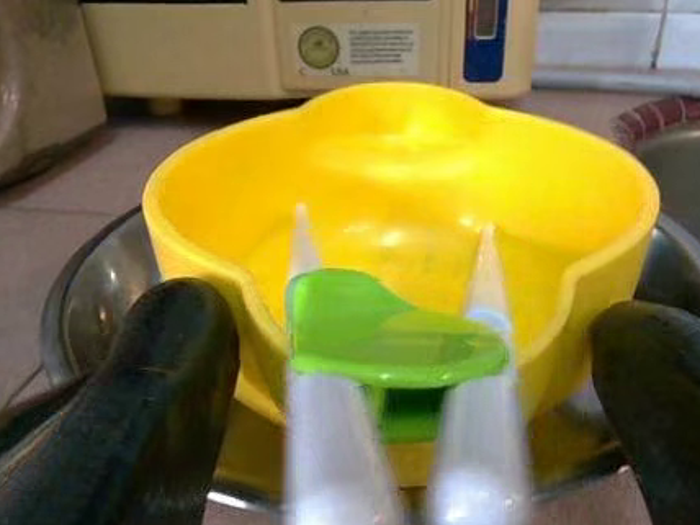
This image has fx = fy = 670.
Query: How far do you reckon the surface at [506, 424] is from the surface at [533, 15]?
Result: 10.9 in.
Query: How far do you reckon the surface at [565, 107] is from the surface at [609, 300]?
Result: 11.5 in.
Query: How far do you reckon the surface at [484, 339] is from the surface at [64, 471]?
Result: 2.0 in.
Query: Is the surface at [64, 471] nearer to the camera than the surface at [609, 300], or the other way round?
Result: The surface at [64, 471].
Query: I want to know how far the surface at [484, 339] is from the camera.
Result: 3.4 in.
Query: Report the depth value at the surface at [434, 278].
Result: 7.3 in.
Query: Which object has the greater depth, the surface at [506, 424] or the surface at [533, 15]?
Result: The surface at [533, 15].
Query: Checking: how far is the surface at [565, 107] from my camera right now?
Result: 14.8 in.
